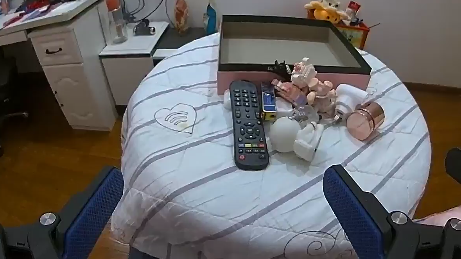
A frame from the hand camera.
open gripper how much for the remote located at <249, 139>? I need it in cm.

4.2

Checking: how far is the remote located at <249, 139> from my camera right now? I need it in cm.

31.5

